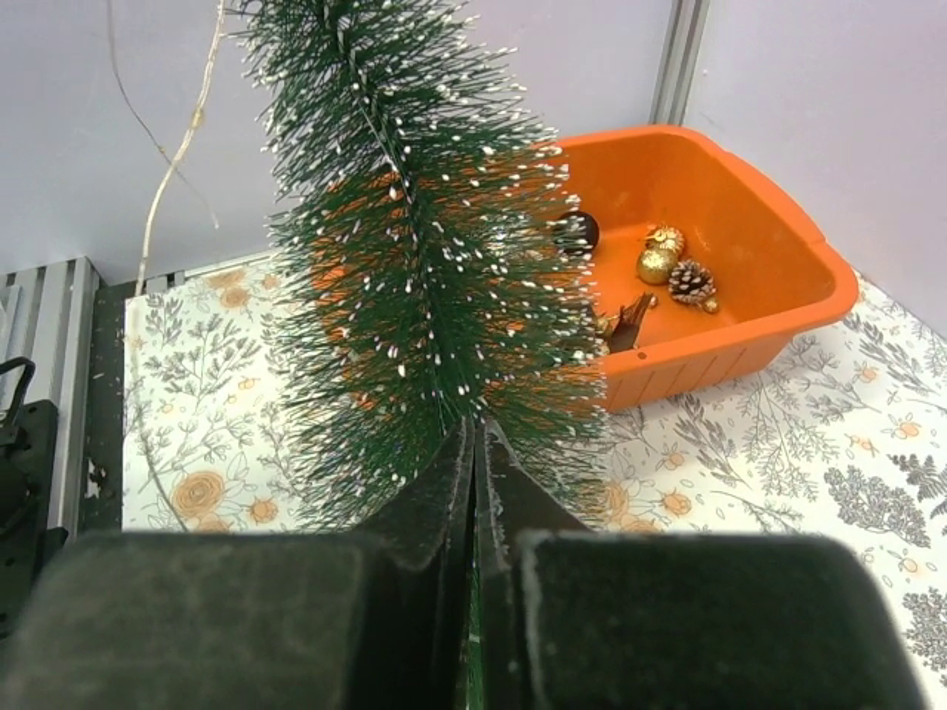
Question: Would the tree need a longer hook than the pine cone to pull it in to the camera?
Answer: no

Question: If the column index for the tree were accidentally copied from the pine cone, would it be too large or too small, with columns numbered left to right?
Answer: too large

Question: Would the gold glitter ball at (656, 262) get closer to the centre if the camera's view shifted right?
Answer: yes

Question: Which side edge of the image is the tree not nearer to than the gold glitter ball, left or right?
Answer: right

Question: To bring the camera into contact with one of the gold glitter ball or the tree, which needs less travel?
Answer: the tree

